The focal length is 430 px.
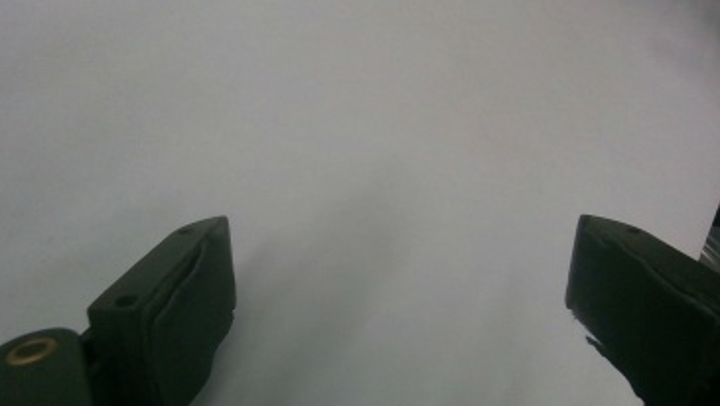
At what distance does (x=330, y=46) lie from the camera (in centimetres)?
17.2

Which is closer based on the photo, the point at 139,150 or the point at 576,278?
the point at 576,278

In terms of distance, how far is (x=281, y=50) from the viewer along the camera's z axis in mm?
162

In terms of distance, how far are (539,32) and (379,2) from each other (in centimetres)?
9.3

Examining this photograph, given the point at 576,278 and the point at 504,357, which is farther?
the point at 504,357

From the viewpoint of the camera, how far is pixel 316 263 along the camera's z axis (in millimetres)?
135

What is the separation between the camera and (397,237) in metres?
0.149

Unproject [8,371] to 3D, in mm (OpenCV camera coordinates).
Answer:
(-47, 22, 56)

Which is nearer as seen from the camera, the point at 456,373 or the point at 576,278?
the point at 576,278

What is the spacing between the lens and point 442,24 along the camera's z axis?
0.202 m

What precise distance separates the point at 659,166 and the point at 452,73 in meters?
0.124

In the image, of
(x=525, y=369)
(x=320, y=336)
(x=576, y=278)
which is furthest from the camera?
(x=525, y=369)

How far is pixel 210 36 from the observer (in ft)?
0.503

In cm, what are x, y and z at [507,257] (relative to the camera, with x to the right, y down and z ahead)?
(5.7, 2.1, 16.4)

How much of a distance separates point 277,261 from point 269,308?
0.048 feet

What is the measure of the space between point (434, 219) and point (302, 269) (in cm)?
5.4

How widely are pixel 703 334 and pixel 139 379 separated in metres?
0.084

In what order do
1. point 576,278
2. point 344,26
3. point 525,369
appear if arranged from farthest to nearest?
point 344,26, point 525,369, point 576,278

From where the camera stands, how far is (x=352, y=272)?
13.8cm

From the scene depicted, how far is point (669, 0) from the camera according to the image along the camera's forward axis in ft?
0.972

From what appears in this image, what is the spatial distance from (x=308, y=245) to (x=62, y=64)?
94 millimetres

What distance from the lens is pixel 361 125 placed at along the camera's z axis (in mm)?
162

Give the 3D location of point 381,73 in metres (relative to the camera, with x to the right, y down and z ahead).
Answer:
(0.009, -0.053, 0.176)
